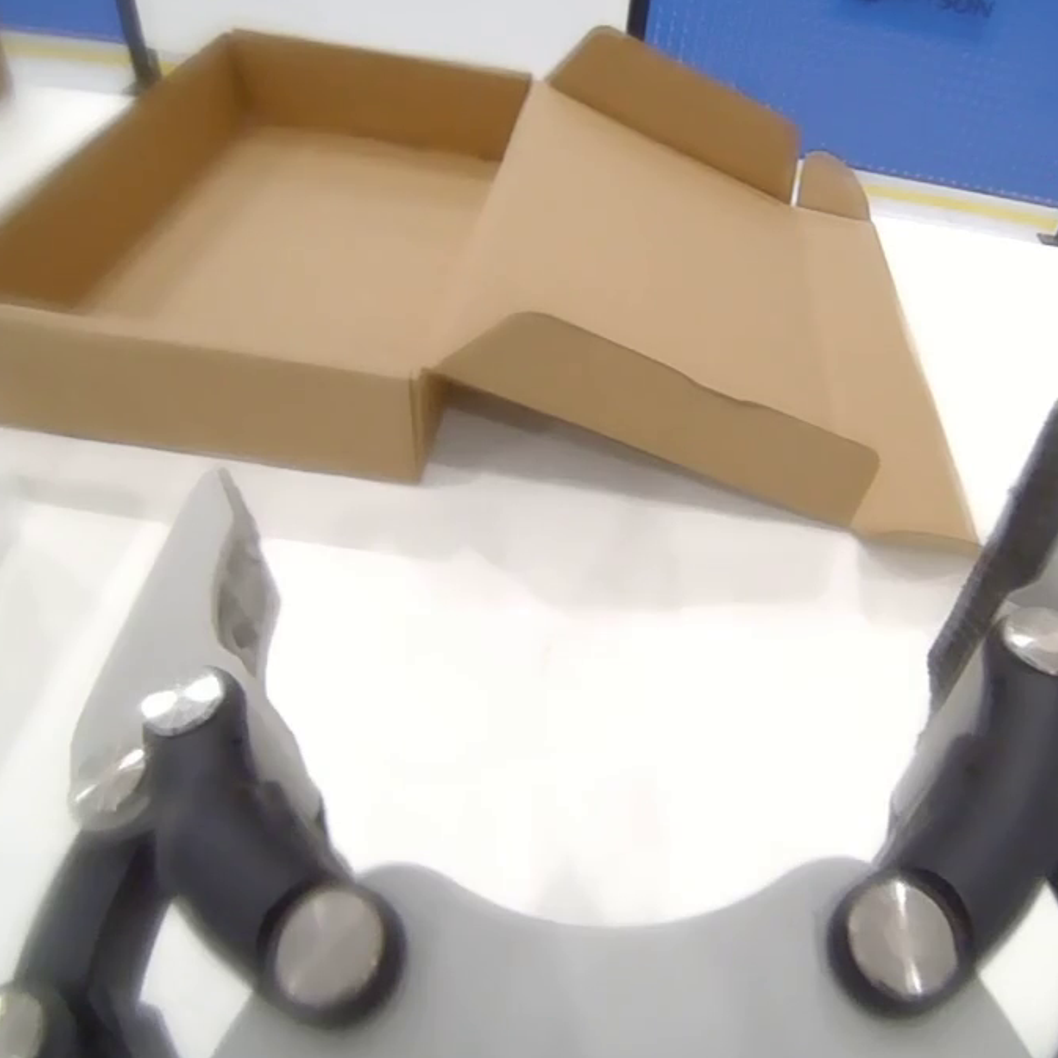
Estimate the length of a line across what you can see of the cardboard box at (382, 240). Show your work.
Real span ≈ 48.9 cm
Edges: (32, 198), (895, 302)
Span in pixels = √((895 − 32)² + (302 − 198)²) = 869 px
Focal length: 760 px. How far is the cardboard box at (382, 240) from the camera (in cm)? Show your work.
Distance from the camera = focal length × real span ÷ span in pixels = 760 × 48.9 ÷ 869 = 42.8 cm
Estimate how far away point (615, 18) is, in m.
2.137
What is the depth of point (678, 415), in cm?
31.0
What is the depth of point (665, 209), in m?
0.469
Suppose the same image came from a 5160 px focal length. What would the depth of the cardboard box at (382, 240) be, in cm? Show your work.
Distance from the camera = focal length × real span ÷ span in pixels = 5160 × 48.9 ÷ 869 = 290.4 cm
